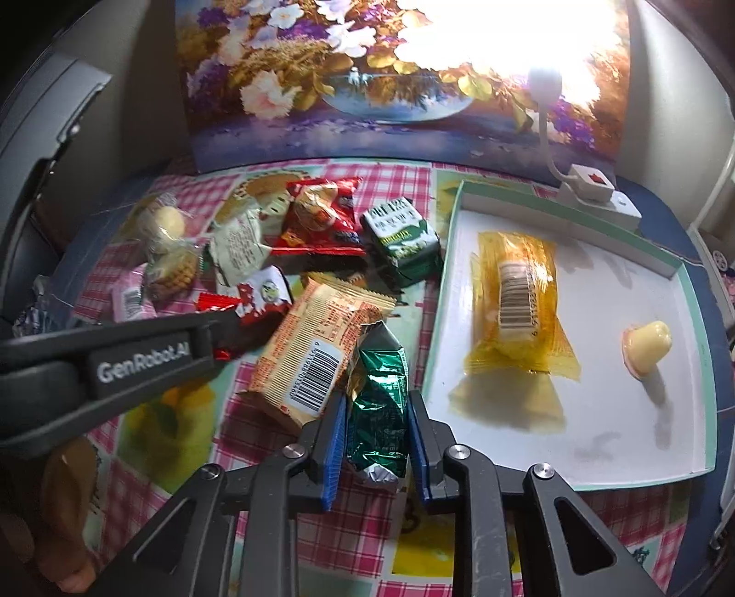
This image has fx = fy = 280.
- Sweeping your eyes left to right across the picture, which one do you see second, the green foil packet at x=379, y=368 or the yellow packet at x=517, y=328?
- the yellow packet
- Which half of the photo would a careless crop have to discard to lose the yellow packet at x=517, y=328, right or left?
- right
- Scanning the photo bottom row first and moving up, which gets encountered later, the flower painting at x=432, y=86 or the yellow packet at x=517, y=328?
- the flower painting
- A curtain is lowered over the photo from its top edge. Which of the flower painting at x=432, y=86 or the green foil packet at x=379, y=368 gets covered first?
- the flower painting
